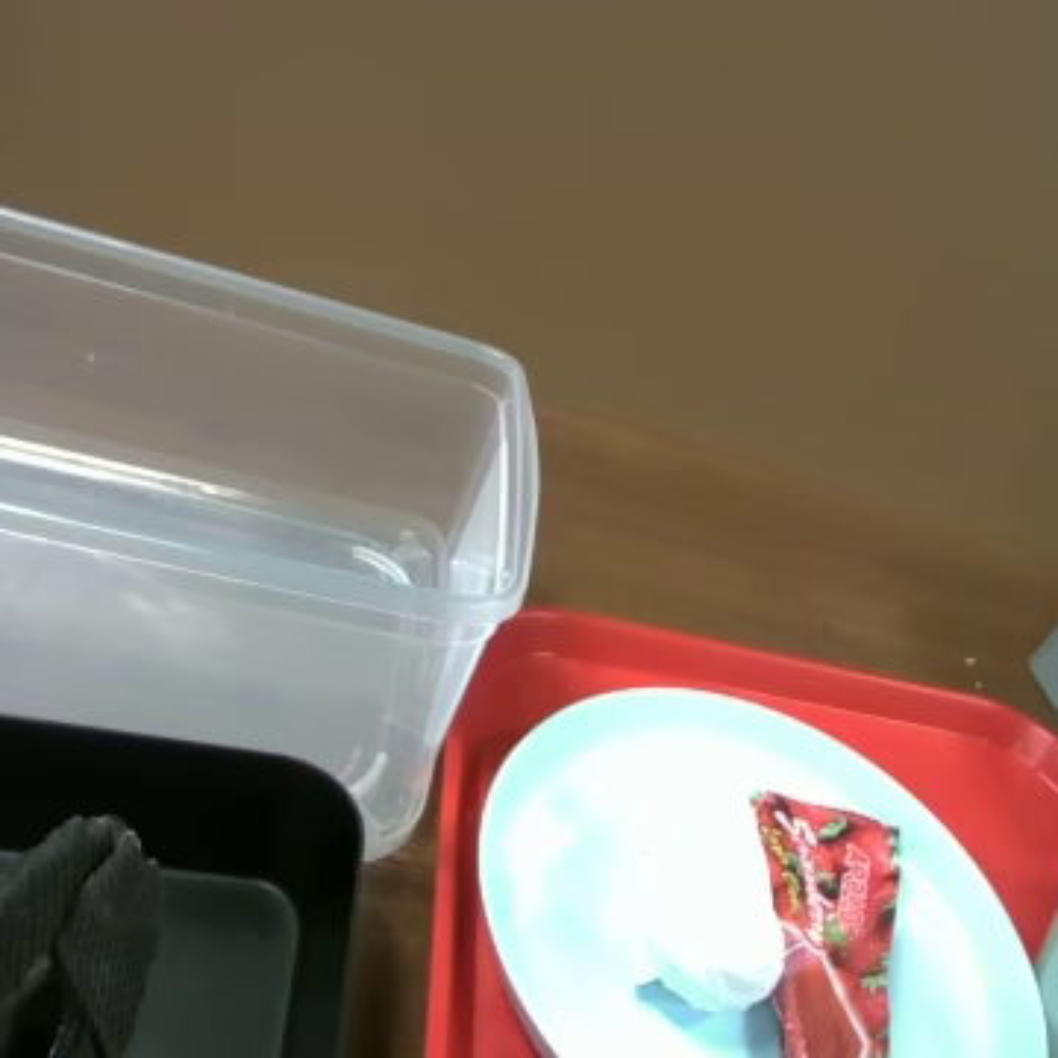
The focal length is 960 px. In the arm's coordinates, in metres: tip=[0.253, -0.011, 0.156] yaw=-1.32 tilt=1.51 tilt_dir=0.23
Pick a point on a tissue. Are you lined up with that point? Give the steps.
Tissue: pixel (706, 947)
Going straight down, the gripper lands: below the image
Offset right in the image ≈ 0.085 m
Offset up in the image ≈ 0.122 m
Image right, in the arm's axes = (cos(yaw), sin(yaw)) = (cos(-1.32), sin(-1.32)) = (0.248, -0.969)
Image up, in the arm's axes = (-sin(yaw), cos(yaw)) = (0.969, 0.248)
Move = offset right * image right + offset up * image up = 0.085 * (0.248, -0.969) + 0.122 * (0.969, 0.248) = (0.139, -0.052) m
New position = tip + move = (0.253, -0.011) + (0.139, -0.052) = (0.392, -0.063) m
Distance to move = sqrt(0.139^2 + (-0.052)^2) = 0.148 m
Lined up (within 0.02 m)? 0.148 >= 0.02, so no
